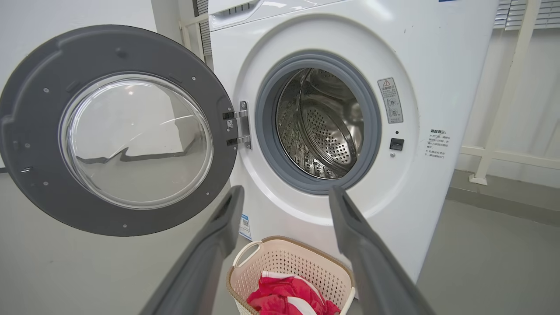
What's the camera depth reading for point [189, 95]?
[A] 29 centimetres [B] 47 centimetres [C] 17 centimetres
B
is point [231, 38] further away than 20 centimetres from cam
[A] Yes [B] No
A
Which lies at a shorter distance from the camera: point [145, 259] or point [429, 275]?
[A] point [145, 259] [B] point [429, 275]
B
